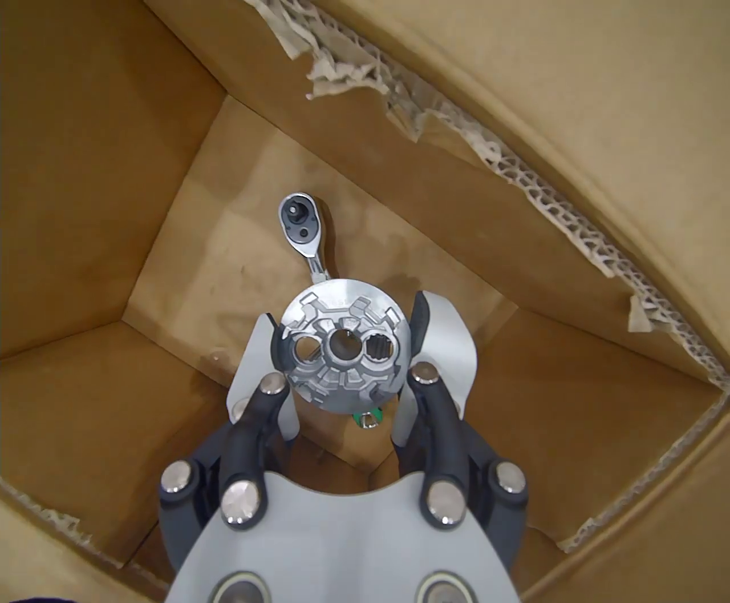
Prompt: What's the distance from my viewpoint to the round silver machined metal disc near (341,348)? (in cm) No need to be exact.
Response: 11 cm

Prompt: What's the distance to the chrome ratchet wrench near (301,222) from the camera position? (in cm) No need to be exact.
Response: 20 cm

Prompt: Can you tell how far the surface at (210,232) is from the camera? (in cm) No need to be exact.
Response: 22 cm

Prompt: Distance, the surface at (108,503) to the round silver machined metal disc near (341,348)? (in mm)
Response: 161 mm

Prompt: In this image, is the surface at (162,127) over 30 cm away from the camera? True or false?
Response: false

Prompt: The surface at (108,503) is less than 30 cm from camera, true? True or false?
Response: true

